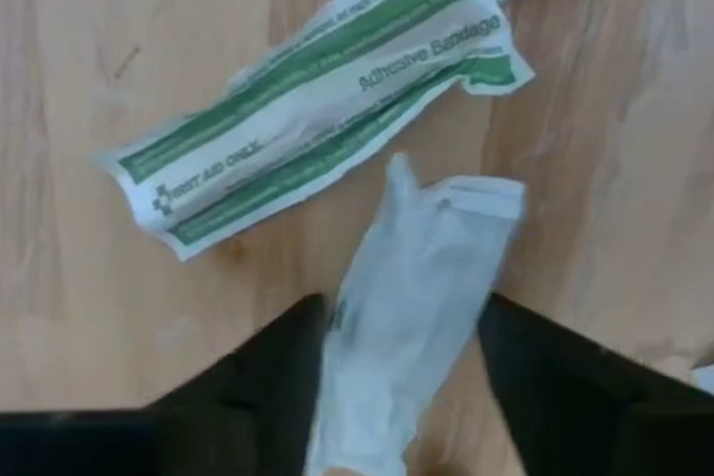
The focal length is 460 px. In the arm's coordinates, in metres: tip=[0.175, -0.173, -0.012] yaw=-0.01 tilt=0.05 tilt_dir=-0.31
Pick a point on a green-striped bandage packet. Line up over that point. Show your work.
Green-striped bandage packet: at (317, 107)
Where the gripper would land: (397, 309)
Error right in the image ≈ -0.016 m
Error up in the image ≈ 0.048 m
Image right, in the arm's axes = (cos(yaw), sin(yaw)) = (cos(-0.01), sin(-0.01)) = (1.000, -0.010)
Image up, in the arm's axes = (-sin(yaw), cos(yaw)) = (0.010, 1.000)
Move = error right × image right + error up × image up = -0.016 × (1.000, -0.010) + 0.048 × (0.010, 1.000) = (-0.016, 0.048) m
Goal = tip + move = (0.175, -0.173) + (-0.016, 0.048) = (0.159, -0.125) m
Distance to move = √((-0.016)² + 0.048²) = 0.051 m
Lined up already (within 0.02 m)? 0.051 ≥ 0.02, so no
